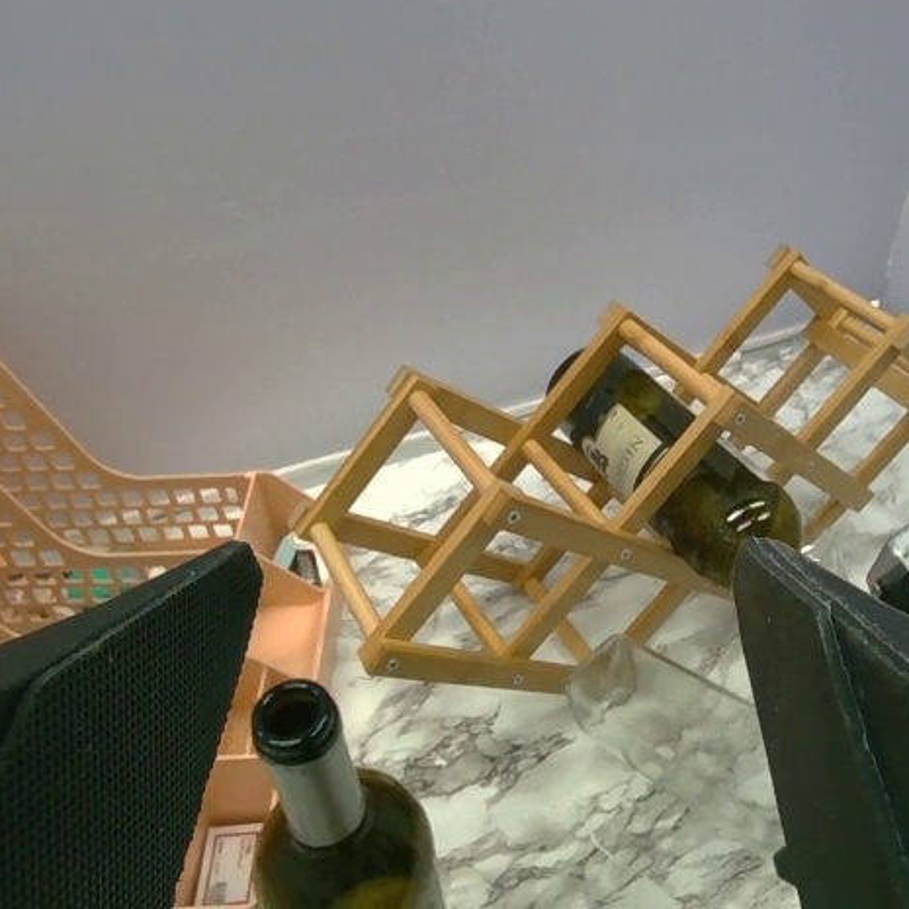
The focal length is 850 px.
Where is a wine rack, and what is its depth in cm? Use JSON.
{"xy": [888, 352], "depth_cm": 54.6}
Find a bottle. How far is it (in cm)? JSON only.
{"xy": [346, 845], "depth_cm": 31.8}
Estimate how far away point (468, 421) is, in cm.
54.7
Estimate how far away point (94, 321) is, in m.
0.641
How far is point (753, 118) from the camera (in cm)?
78.4
